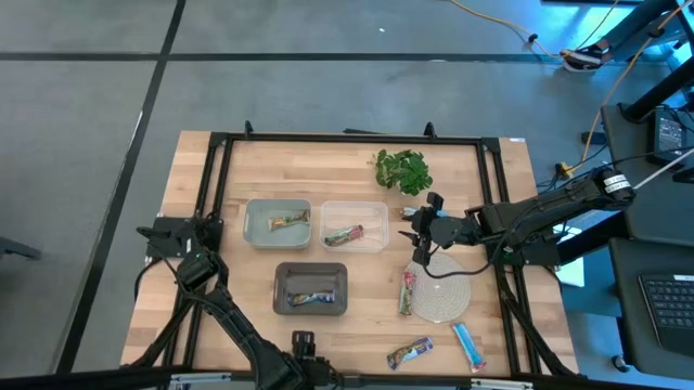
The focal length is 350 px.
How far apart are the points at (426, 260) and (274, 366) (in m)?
0.413
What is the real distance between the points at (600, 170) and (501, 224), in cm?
23.2
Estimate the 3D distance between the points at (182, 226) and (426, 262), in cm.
64.1
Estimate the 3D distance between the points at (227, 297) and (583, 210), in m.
0.783
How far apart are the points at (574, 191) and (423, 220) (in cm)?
30.7
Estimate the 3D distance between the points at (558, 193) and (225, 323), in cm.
70.9
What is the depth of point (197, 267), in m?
0.686
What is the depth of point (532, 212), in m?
0.716
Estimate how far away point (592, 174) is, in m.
0.708
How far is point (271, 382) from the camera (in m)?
0.665
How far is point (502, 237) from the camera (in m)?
0.736
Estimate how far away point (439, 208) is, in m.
0.874
